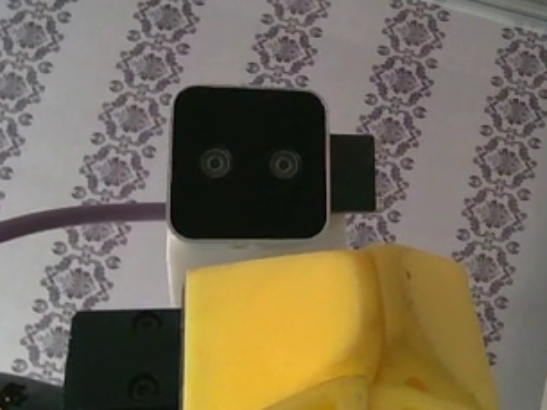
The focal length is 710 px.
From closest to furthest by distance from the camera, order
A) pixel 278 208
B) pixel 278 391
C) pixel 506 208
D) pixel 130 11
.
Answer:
pixel 278 391 < pixel 278 208 < pixel 506 208 < pixel 130 11

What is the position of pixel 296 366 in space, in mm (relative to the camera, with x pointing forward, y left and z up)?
(95, -3, -21)

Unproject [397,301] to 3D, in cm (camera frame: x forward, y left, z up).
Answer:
(9.4, -1.7, -1.3)

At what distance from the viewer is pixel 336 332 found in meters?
0.093

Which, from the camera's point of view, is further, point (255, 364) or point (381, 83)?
point (381, 83)

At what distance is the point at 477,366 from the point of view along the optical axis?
105mm

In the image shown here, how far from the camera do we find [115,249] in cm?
76.6

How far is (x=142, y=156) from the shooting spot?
778mm

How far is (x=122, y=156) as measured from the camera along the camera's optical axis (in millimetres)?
779

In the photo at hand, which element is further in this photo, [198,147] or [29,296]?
[29,296]

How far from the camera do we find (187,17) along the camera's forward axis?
79.5 centimetres

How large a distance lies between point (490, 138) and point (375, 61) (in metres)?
0.155

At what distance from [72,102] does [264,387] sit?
737 mm

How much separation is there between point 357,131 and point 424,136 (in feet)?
0.242

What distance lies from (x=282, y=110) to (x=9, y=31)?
696mm

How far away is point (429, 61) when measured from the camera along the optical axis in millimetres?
775

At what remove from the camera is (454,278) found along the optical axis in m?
0.113

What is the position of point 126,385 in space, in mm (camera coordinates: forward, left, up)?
(166, 32, -40)

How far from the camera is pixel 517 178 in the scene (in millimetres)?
751

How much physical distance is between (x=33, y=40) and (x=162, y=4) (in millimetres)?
144

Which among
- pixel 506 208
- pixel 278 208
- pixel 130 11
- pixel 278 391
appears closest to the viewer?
pixel 278 391

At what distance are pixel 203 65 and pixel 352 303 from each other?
0.720 metres

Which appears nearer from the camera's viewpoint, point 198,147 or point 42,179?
point 198,147
